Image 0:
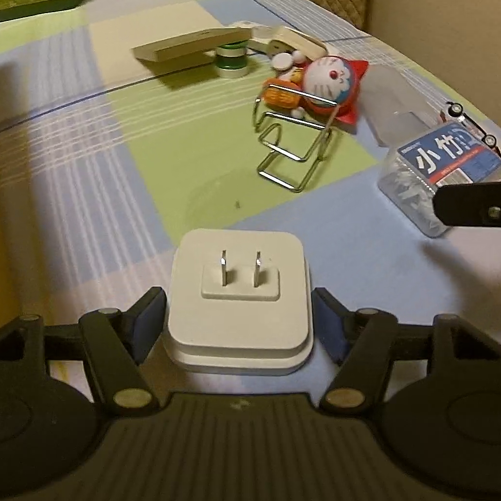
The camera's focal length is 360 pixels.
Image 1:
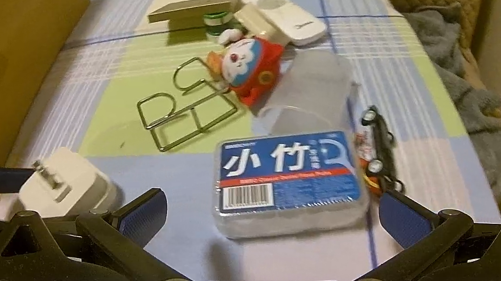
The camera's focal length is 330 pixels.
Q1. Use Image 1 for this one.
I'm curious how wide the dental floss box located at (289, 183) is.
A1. 8.1 centimeters

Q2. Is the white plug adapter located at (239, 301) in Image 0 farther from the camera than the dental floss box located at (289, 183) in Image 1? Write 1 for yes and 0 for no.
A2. 0

